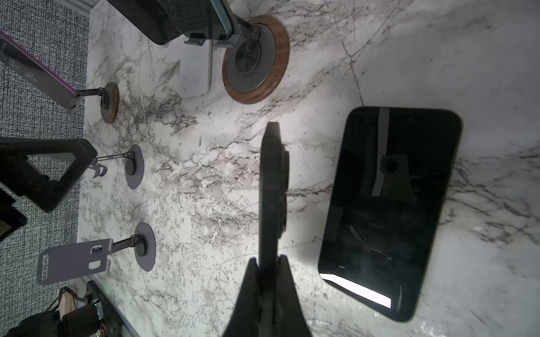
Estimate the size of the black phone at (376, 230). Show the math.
Actual size ~ 14.6 cm
Opposite edges: (359, 300), (408, 108)
Apparent size = sqrt((408 - 359)**2 + (300 - 108)**2) = 198 px
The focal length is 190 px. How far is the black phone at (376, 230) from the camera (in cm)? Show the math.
Depth = focal length * actual size / apparent size = 190 * 14.6 / 198 = 14.0 cm
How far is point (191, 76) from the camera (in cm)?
27.8
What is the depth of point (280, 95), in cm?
20.6
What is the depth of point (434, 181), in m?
0.13
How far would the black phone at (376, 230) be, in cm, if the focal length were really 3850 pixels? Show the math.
Depth = focal length * actual size / apparent size = 3850 * 14.6 / 198 = 283.9 cm
